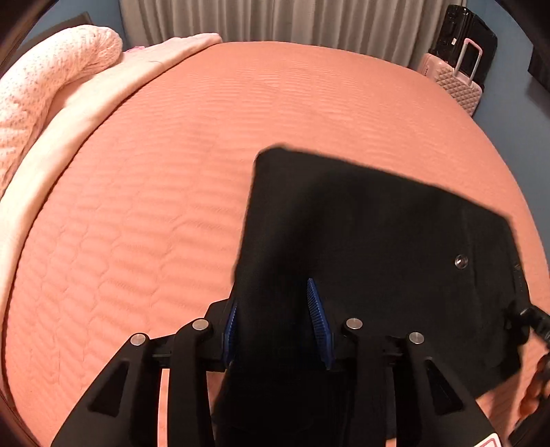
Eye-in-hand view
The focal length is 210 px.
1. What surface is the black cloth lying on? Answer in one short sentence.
It is lying on a bed with a peach-coloured cover.
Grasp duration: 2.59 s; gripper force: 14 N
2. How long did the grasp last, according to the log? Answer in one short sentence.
The grasp lasted 2.59 s.
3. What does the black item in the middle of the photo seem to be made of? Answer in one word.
Fabric
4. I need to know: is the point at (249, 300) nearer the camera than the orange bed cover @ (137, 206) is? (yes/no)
yes
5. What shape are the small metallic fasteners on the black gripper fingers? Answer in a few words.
Small and round
